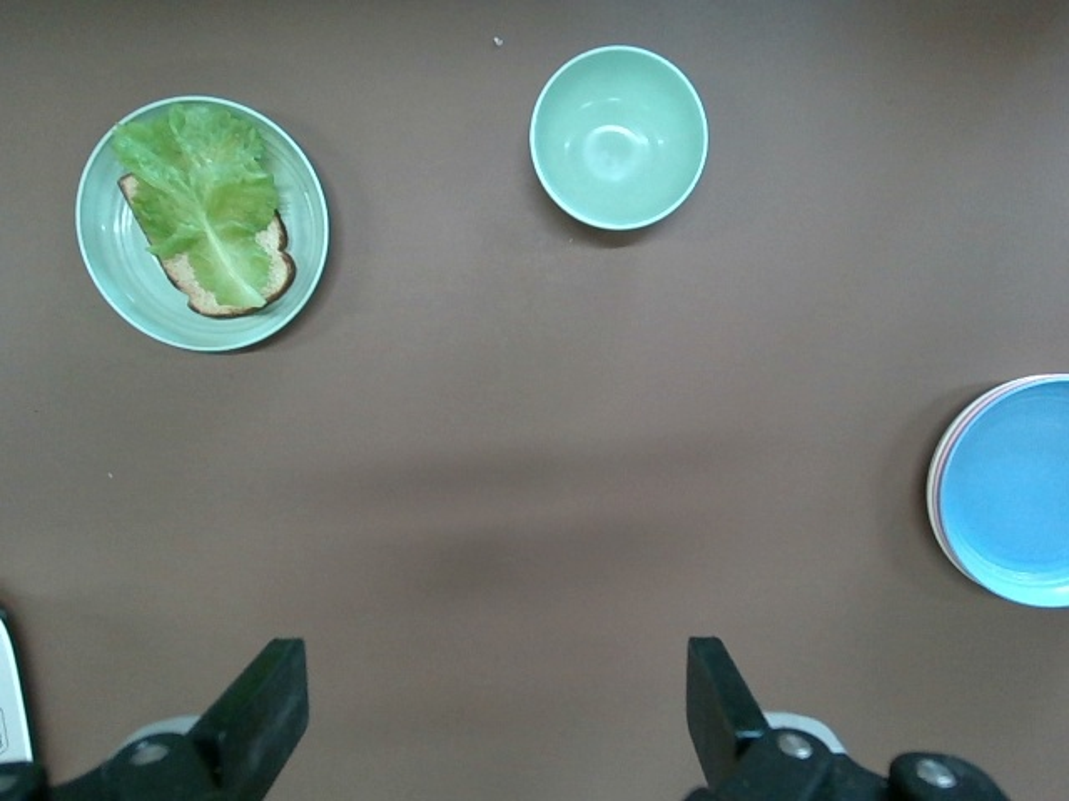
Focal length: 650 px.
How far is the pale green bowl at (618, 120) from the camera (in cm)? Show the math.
Physical size: about 13.8 cm
Opposite edges: (555, 74), (682, 201)
Size in pixels = sqrt((682 - 555)^2 + (201 - 74)^2) = 180 px
Depth = focal length * physical size / size in pixels = 650 * 13.8 / 180 = 49.8 cm
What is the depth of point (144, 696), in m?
0.59
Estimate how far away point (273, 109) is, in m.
0.53
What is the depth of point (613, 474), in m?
0.57
